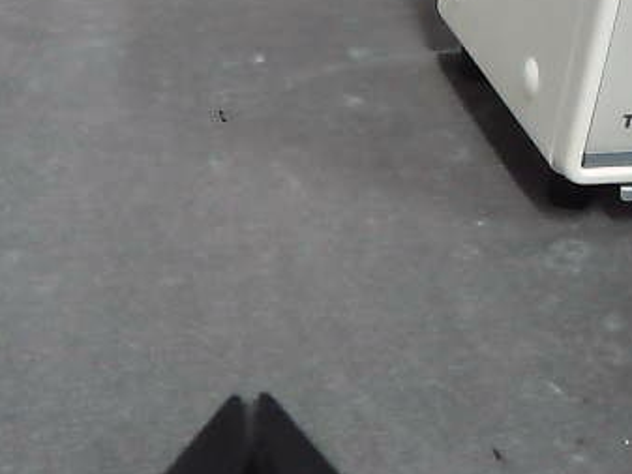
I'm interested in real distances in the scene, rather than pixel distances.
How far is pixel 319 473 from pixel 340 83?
436 millimetres

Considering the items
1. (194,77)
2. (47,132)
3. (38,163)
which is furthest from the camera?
(194,77)

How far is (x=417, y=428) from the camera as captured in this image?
0.286m

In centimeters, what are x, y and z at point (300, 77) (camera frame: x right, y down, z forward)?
(-0.9, -9.8, 52.1)

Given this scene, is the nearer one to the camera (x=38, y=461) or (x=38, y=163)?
(x=38, y=461)

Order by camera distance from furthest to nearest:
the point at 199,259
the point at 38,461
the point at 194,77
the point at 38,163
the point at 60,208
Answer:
the point at 194,77 > the point at 38,163 > the point at 60,208 > the point at 199,259 > the point at 38,461

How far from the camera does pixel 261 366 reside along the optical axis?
12.09 inches

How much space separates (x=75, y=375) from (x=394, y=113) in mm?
252

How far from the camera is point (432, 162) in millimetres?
435

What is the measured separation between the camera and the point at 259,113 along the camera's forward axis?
18.80 inches

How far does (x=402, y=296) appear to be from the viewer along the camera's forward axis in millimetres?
343

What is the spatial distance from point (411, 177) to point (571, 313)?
0.115 meters

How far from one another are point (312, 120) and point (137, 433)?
9.43 inches

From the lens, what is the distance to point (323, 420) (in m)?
0.287

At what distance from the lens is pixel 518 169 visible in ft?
1.407

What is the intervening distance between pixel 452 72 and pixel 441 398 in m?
0.283

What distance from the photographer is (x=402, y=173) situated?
42.5cm

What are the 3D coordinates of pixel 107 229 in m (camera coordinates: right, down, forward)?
(-0.094, -0.003, 0.377)

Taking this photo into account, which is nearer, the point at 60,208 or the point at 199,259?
the point at 199,259

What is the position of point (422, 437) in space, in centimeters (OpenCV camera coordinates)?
(3.4, 6.5, 28.2)

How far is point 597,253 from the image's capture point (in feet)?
1.219

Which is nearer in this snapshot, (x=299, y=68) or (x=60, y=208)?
(x=60, y=208)
